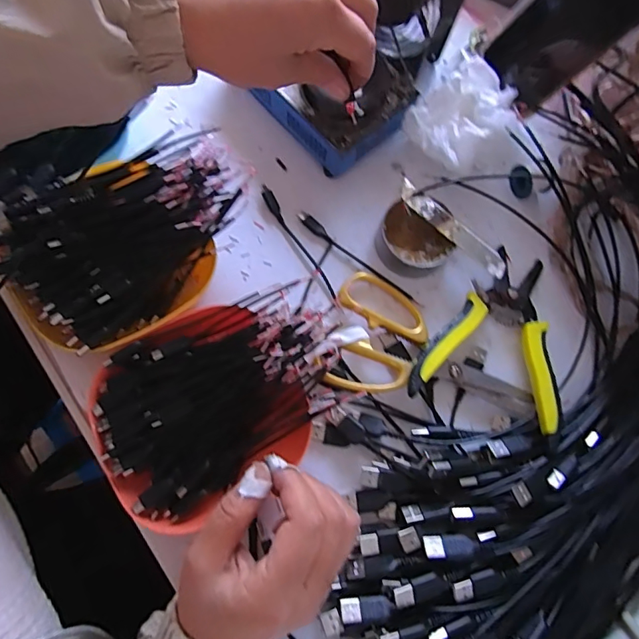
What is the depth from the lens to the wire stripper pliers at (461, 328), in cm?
37.5
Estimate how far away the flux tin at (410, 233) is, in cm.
39.3
